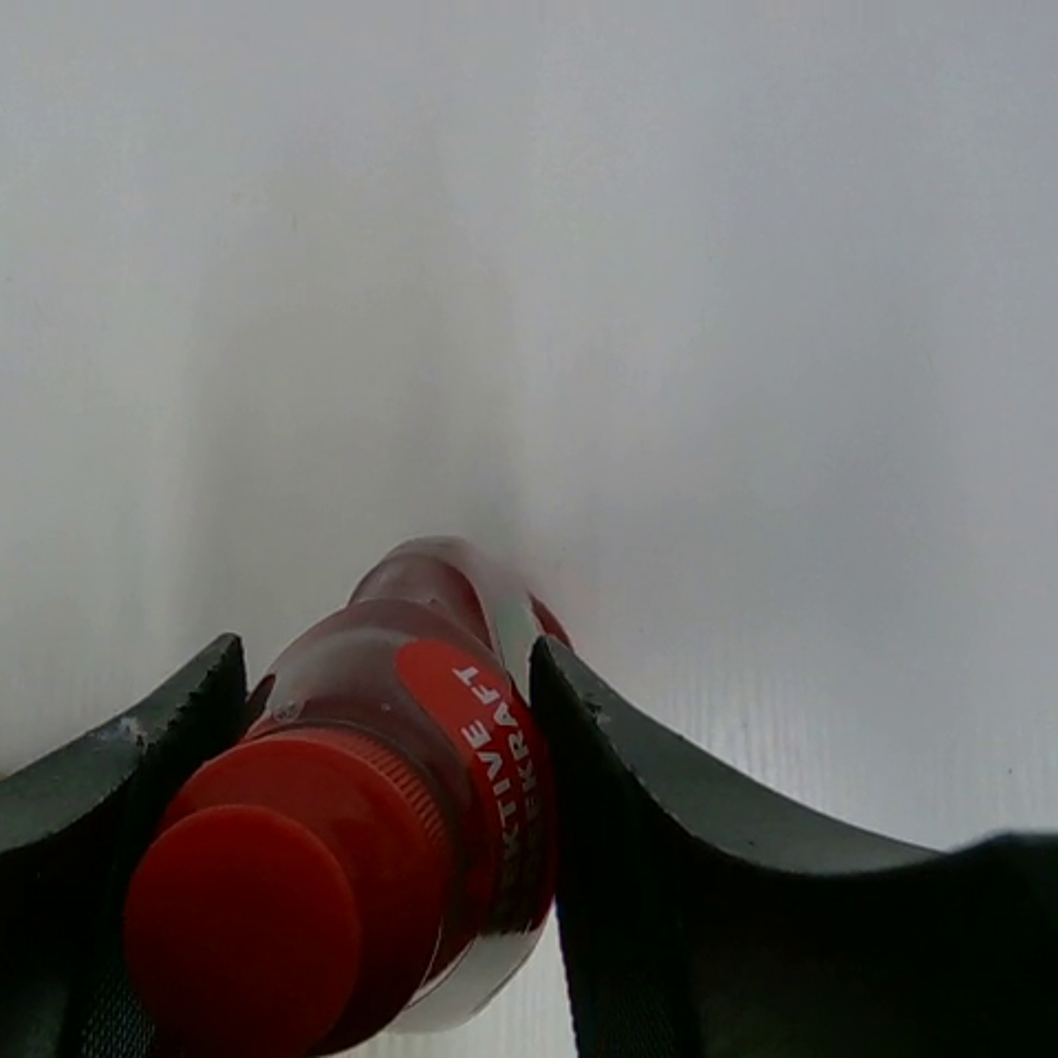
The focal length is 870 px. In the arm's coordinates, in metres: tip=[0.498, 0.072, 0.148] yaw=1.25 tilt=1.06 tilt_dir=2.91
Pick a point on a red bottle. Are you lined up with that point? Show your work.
Red bottle: at (347, 880)
Going straight down, the gripper lands at: (390, 653)
Offset right in the image ≈ 0.010 m (measured in the arm's xy plane; from this camera angle, the point appears left of the landing spot)
Offset up in the image ≈ -0.022 m
Image right, in the arm's axes = (cos(yaw), sin(yaw)) = (cos(1.25), sin(1.25)) = (0.315, 0.949)
Image up, in the arm's axes = (-sin(yaw), cos(yaw)) = (-0.949, 0.315)
Move = offset right × image right + offset up × image up = 0.010 × (0.315, 0.949) + (-0.022) × (-0.949, 0.315) = (0.024, 0.003) m
Goal = tip + move = (0.498, 0.072) + (0.024, 0.003) = (0.522, 0.075) m
Distance to move = √(0.024² + 0.003²) = 0.024 m
Lined up (within 0.02 m)? 0.024 ≥ 0.02, so no
